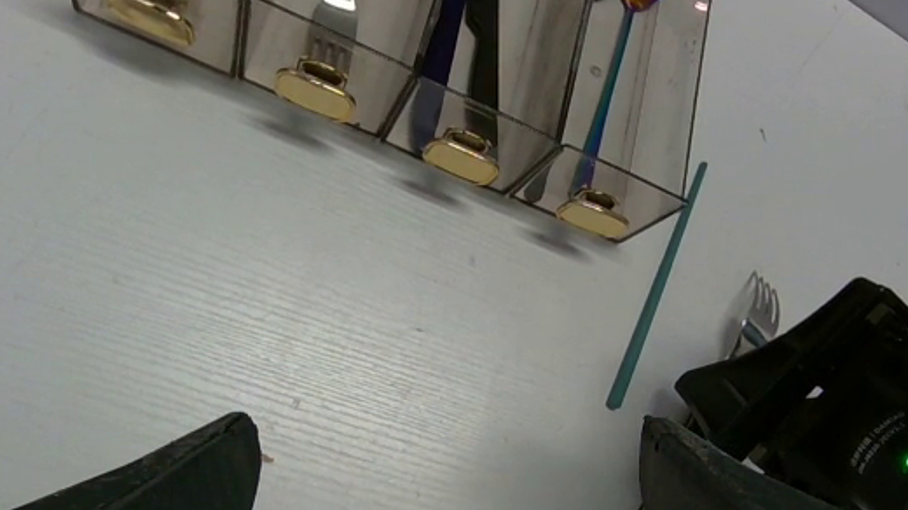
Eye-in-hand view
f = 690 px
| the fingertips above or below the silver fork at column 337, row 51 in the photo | below |
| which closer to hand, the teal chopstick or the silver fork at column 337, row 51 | the silver fork |
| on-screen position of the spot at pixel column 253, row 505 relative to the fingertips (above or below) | below |
